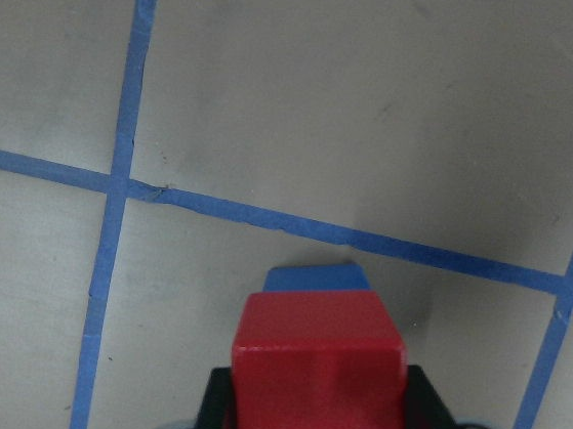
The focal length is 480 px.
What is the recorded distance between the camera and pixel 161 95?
23.5cm

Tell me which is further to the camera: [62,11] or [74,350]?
[74,350]

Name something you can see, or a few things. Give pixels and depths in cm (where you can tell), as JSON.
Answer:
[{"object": "blue block", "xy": [316, 277]}, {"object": "red block", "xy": [316, 370], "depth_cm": 13.5}]

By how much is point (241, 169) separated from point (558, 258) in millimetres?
165

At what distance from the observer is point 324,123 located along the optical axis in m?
0.23

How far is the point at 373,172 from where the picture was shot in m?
0.24

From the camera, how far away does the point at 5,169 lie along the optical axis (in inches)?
9.60

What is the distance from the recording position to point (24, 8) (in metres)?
0.23

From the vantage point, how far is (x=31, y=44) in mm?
234

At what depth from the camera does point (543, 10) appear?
0.22 m

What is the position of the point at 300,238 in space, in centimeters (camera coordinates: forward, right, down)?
(24.4, 0.7, 1.2)

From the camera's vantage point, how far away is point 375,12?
22.6 cm

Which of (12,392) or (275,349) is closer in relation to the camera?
(275,349)

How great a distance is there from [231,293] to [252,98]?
100mm

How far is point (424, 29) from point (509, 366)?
0.579ft

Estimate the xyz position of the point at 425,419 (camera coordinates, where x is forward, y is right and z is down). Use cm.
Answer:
(12.3, 3.6, 5.3)

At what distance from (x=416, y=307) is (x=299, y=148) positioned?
102 millimetres

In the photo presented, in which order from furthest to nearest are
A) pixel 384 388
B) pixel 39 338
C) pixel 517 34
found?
pixel 39 338, pixel 517 34, pixel 384 388
